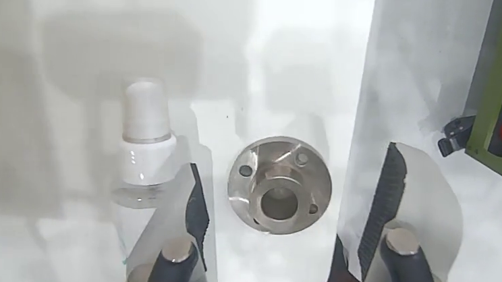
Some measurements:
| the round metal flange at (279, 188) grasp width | 55 mm |
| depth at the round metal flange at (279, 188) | 158 mm |
